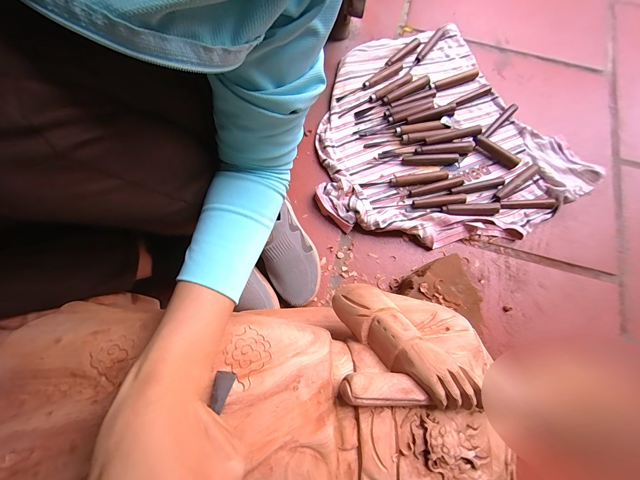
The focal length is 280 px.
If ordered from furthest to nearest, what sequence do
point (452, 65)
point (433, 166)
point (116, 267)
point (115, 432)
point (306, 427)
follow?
point (452, 65) → point (433, 166) → point (116, 267) → point (306, 427) → point (115, 432)

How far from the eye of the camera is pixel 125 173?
18.3 cm

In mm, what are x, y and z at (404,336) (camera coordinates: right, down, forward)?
(71, 82, 238)

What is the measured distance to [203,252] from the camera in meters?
0.22

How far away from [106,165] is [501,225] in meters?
0.63

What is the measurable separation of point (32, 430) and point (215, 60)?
0.30 metres

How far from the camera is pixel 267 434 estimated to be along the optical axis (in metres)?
0.22

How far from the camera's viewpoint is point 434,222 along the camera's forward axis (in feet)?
1.81

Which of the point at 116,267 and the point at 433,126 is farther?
the point at 433,126

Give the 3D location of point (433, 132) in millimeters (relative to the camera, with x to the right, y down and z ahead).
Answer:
(249, -236, 620)

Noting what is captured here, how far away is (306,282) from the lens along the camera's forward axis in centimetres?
47.3

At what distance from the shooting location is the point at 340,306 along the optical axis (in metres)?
0.30

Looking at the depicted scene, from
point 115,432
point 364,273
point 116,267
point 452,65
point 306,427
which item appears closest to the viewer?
point 115,432

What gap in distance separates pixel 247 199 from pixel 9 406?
25.7 cm

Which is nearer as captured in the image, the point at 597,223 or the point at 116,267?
the point at 116,267

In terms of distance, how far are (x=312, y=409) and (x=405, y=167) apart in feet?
1.64

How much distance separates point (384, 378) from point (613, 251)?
67.4 cm

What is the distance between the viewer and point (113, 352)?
0.775 feet

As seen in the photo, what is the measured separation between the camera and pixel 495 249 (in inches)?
22.06

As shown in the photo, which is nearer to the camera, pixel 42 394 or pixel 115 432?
pixel 115 432

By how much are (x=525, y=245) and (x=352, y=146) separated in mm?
410

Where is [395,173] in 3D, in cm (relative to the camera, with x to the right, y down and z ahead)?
(15.7, -13.7, 58.4)

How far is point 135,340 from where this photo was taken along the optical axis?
0.24 metres
